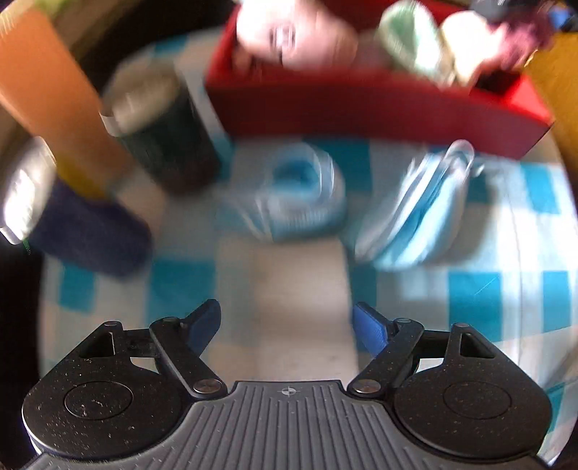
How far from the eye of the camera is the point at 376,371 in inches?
2.69

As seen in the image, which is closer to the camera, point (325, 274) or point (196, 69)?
point (325, 274)

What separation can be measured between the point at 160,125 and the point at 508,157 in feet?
0.93

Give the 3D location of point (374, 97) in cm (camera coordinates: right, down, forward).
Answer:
(5.7, -9.7, 15.4)

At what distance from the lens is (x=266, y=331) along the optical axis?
163 millimetres

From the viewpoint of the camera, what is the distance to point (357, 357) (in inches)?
6.05

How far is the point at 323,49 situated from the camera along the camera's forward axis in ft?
0.52

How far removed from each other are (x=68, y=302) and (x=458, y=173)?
326 millimetres

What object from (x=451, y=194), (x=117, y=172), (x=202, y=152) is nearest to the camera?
(x=451, y=194)

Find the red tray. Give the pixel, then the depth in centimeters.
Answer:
(361, 105), 16.2 centimeters

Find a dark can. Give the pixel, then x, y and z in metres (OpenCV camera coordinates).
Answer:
[159, 130], at (-0.071, -0.063, 0.128)

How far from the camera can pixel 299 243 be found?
0.584 ft

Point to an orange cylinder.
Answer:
(47,86)

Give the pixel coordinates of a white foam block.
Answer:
(300, 299)

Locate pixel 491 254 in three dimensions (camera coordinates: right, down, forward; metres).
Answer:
(0.156, 0.007, 0.164)

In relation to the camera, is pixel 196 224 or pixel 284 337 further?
pixel 196 224

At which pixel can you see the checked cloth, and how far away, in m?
(470, 296), 0.158 m

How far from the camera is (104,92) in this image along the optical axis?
0.26 m

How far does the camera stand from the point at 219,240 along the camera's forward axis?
182 mm

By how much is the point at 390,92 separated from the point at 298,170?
3.23 inches

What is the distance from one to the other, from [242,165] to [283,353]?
0.454 feet

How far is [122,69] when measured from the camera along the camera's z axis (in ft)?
0.87
